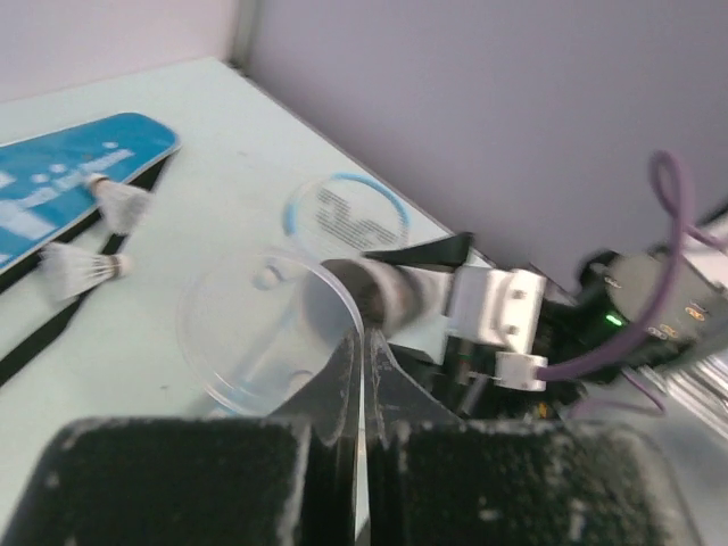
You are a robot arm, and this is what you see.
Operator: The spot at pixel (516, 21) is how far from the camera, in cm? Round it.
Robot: 65 cm or so.
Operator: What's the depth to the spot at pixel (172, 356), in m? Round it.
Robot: Depth: 0.48 m.
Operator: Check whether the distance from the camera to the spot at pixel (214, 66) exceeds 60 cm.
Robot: Yes
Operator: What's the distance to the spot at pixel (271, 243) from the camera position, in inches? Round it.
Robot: I'd say 25 in.
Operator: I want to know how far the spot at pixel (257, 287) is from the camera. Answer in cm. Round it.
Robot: 17 cm from the camera.
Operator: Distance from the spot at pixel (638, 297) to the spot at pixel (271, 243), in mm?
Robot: Around 478 mm.
